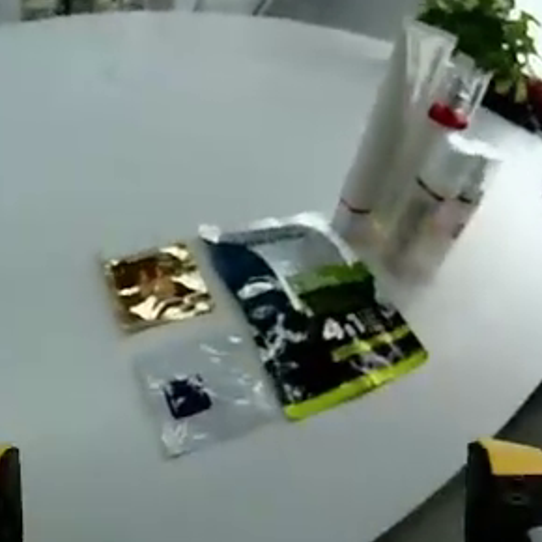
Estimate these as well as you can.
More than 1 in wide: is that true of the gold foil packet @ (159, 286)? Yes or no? yes
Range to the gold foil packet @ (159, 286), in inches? 10.2 in
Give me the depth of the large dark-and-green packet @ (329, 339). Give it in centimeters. 24.8 cm
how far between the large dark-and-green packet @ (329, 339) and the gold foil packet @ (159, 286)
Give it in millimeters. 116 mm
